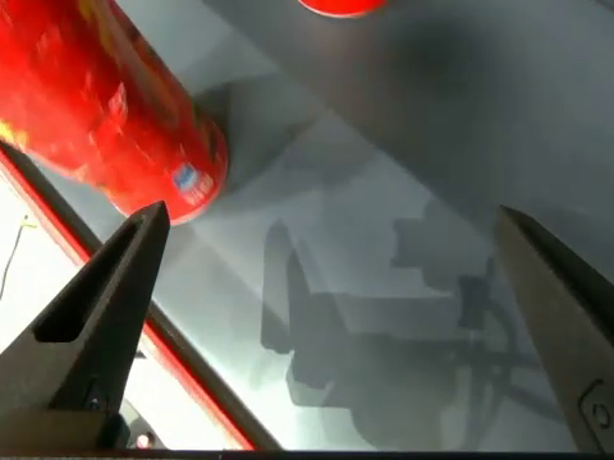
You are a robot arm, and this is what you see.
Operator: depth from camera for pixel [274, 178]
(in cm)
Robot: about 23.6 centimetres
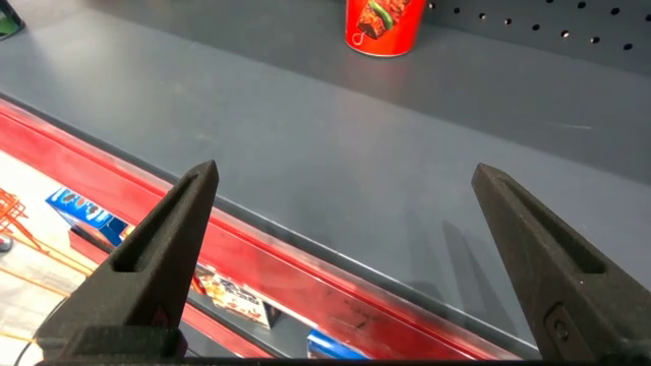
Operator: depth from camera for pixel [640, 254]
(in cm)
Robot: about 17.1 centimetres
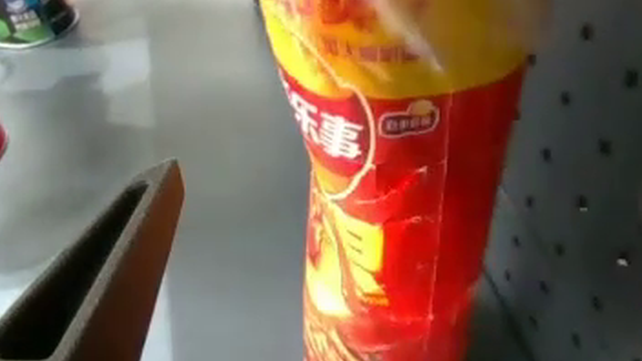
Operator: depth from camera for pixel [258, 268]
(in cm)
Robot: about 31.7 centimetres
